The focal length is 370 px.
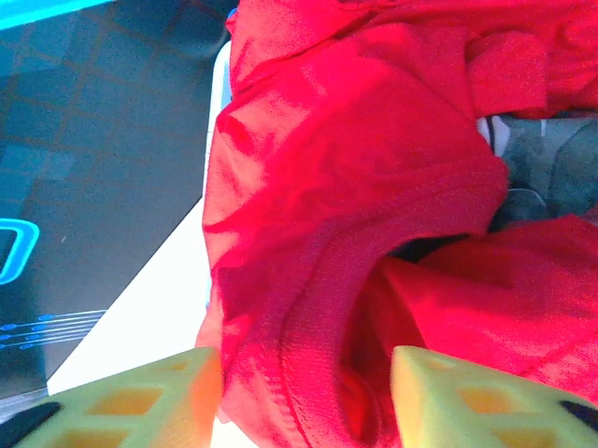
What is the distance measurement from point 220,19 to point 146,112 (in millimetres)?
96

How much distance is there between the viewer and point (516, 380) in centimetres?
7.0

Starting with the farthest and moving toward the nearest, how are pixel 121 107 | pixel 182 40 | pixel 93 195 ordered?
pixel 93 195, pixel 121 107, pixel 182 40

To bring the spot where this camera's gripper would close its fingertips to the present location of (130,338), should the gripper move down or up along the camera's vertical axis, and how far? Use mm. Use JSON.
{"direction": "down", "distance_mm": 127}

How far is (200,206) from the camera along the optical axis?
425 millimetres

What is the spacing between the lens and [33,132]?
0.268 metres

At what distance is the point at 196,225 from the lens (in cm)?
42.8

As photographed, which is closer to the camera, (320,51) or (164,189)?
(320,51)

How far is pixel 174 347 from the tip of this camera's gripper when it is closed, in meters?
0.411

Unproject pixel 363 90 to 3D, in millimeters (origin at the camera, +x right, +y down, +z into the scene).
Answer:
(30, -66, 175)

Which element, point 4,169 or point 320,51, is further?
point 4,169

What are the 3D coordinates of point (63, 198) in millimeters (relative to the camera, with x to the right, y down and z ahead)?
(-222, -28, 339)

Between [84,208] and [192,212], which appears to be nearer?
[84,208]

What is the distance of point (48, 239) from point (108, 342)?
265 mm

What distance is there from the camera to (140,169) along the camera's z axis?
13.73 inches

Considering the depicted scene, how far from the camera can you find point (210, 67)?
0.286 metres

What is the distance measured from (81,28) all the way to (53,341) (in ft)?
1.865

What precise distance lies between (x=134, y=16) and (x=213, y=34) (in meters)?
0.054

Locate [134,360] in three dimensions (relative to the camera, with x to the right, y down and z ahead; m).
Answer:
(-0.239, 0.191, 0.522)

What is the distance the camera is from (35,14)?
20.7 centimetres

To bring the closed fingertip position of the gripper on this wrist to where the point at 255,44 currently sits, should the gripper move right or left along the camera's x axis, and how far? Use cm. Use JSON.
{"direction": "left", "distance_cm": 2.7}

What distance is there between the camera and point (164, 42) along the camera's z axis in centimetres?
25.2

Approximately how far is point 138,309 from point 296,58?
44.1cm

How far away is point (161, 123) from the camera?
12.30 inches

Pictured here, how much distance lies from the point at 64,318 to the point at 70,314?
15 mm

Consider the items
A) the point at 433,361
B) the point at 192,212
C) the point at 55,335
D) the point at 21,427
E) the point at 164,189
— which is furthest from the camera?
the point at 55,335

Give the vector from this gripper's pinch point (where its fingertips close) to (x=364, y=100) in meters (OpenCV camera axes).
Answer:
(0.030, -0.096, 0.083)
